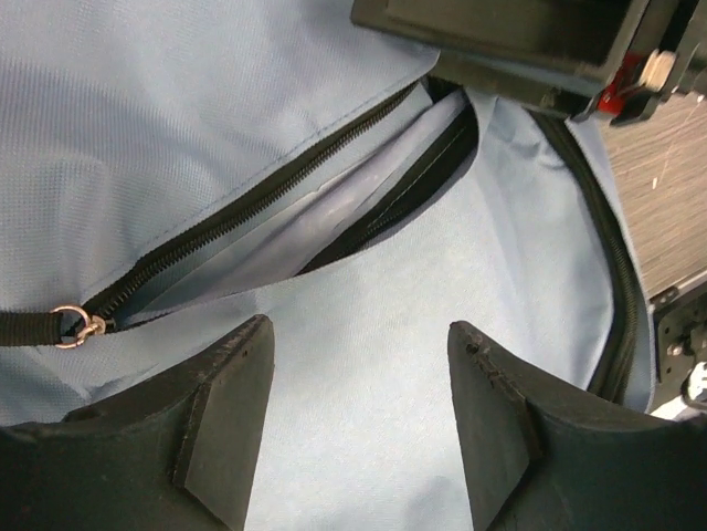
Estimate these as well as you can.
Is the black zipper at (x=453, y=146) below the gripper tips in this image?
no
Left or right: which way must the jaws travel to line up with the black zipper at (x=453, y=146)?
right
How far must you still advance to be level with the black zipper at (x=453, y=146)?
about 0.098 m
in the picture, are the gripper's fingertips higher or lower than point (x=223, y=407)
higher
